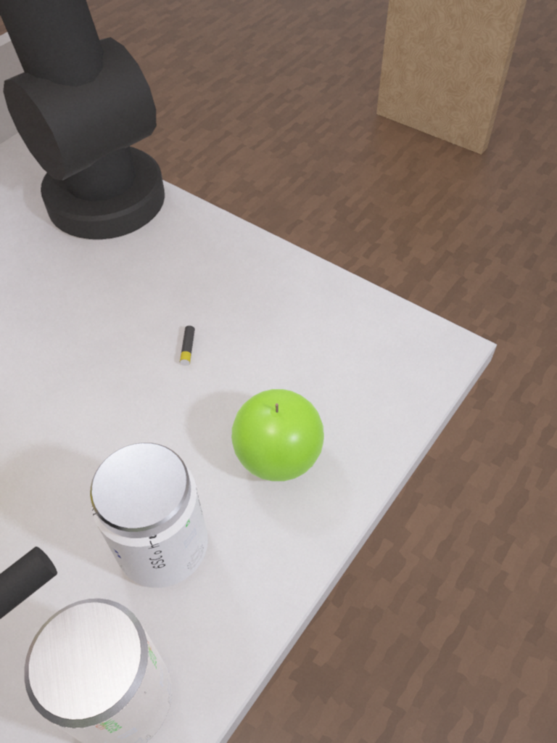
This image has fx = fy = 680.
Query: Work out whether the can seen at (98, 674) or pixel (17, 62) is the more distant one.
Options: the can seen at (98, 674) | pixel (17, 62)
Result: pixel (17, 62)
Query: Where along the depth axis is the jar seen at (149, 514), counting from the camera?
Options: 22.6 centimetres | 46.4 centimetres | 11.0 centimetres
Result: 46.4 centimetres
Query: Which object lies further away from the lens, pixel (155, 355) or pixel (389, 520)?
Options: pixel (155, 355) | pixel (389, 520)
Result: pixel (389, 520)
Query: What distance is there between the battery seen at (187, 345) and the jar seen at (149, 514)?
Options: 11.8 centimetres | 24.6 centimetres
Result: 24.6 centimetres
Query: need distance the can seen at (98, 674) to pixel (43, 125)
Options: 18.1 centimetres | 51.3 centimetres | 86.5 centimetres | 30.5 centimetres
Result: 51.3 centimetres
